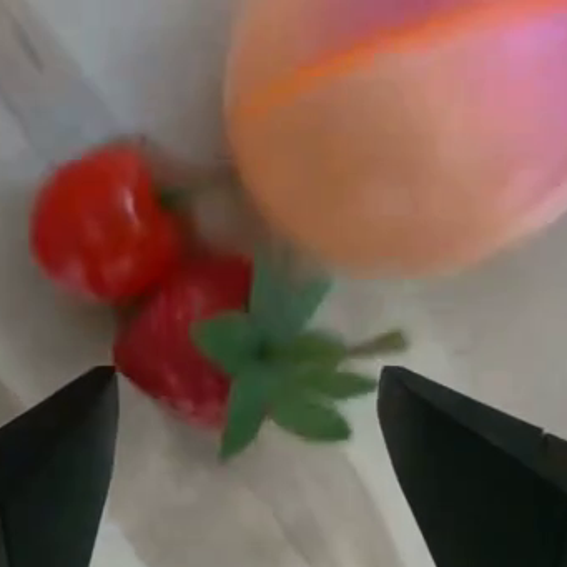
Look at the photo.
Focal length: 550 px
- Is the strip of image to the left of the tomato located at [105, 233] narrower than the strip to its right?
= yes
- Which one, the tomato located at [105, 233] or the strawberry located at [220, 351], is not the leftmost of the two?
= the strawberry
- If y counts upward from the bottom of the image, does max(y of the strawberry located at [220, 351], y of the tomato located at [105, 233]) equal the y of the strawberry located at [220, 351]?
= no
